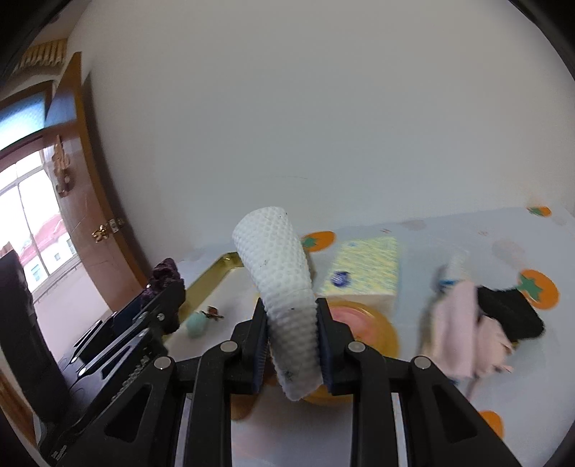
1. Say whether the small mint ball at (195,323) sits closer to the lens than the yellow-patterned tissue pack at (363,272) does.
no
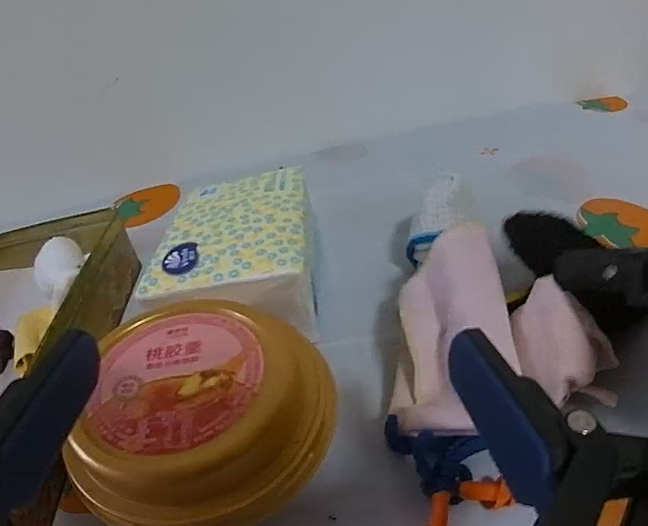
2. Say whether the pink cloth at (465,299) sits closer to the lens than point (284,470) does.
no
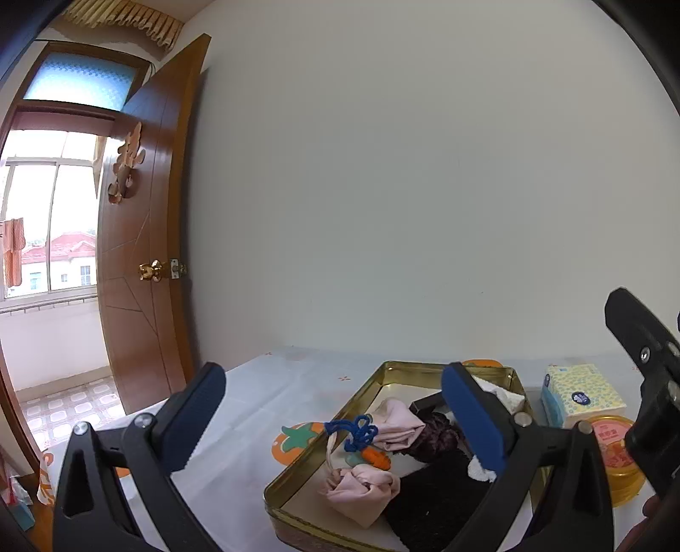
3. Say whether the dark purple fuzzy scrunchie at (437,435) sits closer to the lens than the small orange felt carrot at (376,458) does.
no
